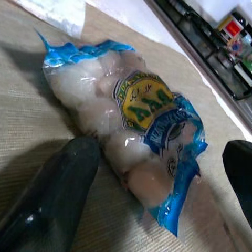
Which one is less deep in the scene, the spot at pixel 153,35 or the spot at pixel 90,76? The spot at pixel 90,76.
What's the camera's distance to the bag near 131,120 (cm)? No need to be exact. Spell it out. Twelve centimetres.
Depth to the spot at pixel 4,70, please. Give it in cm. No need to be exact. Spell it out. Eleven centimetres.
